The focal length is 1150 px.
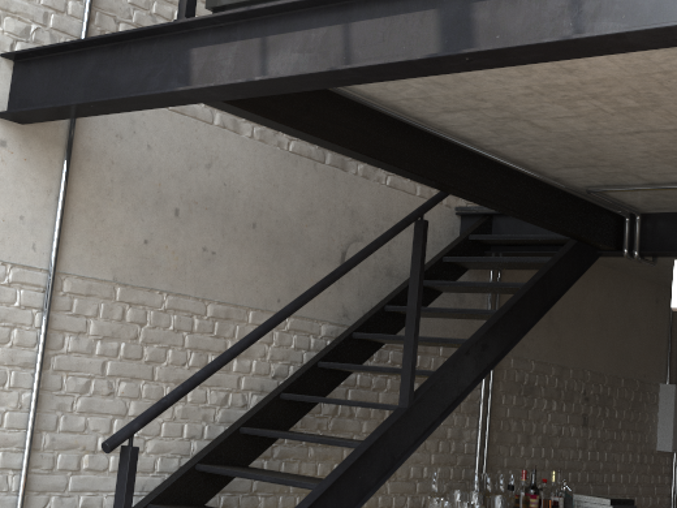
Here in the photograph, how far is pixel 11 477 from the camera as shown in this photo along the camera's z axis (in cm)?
435

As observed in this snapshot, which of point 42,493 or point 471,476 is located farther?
point 471,476

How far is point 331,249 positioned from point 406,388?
1.27 m

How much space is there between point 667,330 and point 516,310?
13.5 ft

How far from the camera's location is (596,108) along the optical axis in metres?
4.20

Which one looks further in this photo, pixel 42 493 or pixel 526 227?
pixel 526 227

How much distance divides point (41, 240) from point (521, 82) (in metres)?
1.92

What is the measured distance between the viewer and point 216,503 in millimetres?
5227

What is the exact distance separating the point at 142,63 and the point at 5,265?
102 cm

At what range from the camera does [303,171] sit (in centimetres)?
570

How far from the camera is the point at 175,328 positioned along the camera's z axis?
5017mm

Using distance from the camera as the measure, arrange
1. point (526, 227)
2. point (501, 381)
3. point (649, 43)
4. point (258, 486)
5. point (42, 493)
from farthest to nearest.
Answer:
point (501, 381), point (526, 227), point (258, 486), point (42, 493), point (649, 43)

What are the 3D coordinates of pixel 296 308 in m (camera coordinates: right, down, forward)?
(-0.16, 0.20, 4.22)

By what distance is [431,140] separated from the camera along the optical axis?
15.5 feet

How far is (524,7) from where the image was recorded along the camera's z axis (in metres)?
2.97

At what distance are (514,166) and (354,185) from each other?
44.6 inches

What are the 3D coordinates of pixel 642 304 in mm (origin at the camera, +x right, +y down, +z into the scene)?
(2302, 377, 8838)

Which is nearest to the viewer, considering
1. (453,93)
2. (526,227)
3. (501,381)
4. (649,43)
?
(649,43)

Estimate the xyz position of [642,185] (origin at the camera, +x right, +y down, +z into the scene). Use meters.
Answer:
(1.41, -0.32, 5.39)

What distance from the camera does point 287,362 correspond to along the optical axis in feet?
18.4

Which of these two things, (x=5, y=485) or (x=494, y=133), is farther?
(x=494, y=133)

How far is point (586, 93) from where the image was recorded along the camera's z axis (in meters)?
4.02

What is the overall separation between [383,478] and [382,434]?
0.61 feet
